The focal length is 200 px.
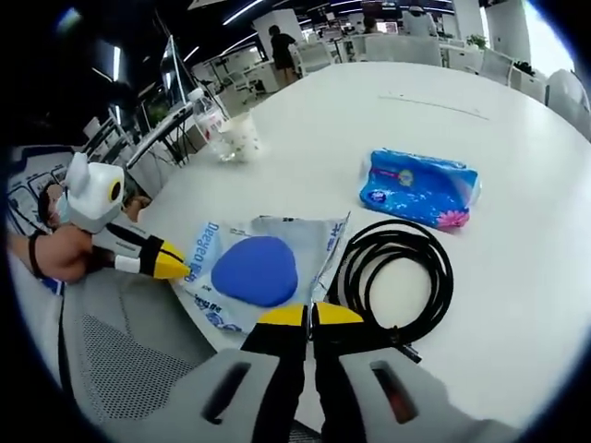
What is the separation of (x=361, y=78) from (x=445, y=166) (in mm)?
568

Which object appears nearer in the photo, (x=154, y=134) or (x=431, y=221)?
(x=431, y=221)

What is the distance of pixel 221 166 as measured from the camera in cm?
39.2

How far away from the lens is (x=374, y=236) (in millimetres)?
175

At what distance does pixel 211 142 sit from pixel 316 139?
22.0cm

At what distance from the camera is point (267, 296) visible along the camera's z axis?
15.5cm

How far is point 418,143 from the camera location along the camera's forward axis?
25.4cm

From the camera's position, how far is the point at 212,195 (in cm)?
32.9

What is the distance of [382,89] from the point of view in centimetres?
43.0

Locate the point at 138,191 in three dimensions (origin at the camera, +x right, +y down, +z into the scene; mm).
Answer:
(-1647, -244, 1411)

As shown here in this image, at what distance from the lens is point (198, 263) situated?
0.209 meters

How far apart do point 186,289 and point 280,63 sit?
13.209 ft

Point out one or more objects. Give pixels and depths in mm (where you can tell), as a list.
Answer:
- blue tissue pack [420,189]: 194 mm
- black cable [397,281]

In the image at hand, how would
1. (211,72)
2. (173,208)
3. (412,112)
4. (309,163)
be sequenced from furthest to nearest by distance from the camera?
(211,72)
(173,208)
(412,112)
(309,163)

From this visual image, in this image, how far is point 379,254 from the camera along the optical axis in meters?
0.167

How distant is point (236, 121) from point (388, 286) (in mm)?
373

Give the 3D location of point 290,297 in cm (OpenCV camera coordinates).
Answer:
(-1.2, 6.7, 15.1)

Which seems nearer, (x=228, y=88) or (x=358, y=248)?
(x=358, y=248)
